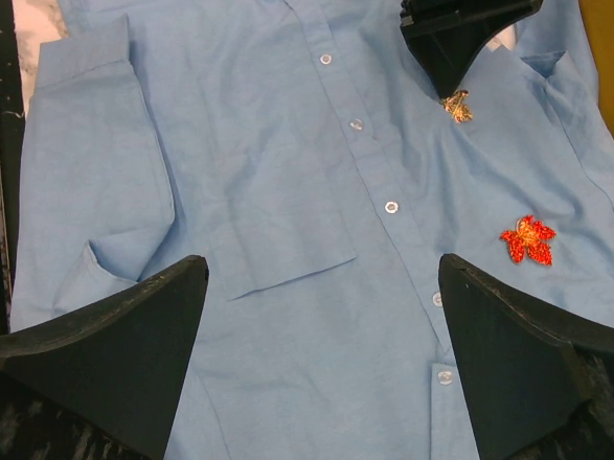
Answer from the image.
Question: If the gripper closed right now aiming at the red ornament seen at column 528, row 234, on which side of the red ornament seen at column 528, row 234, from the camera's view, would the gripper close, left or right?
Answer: left

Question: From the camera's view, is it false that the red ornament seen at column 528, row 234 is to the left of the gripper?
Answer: yes

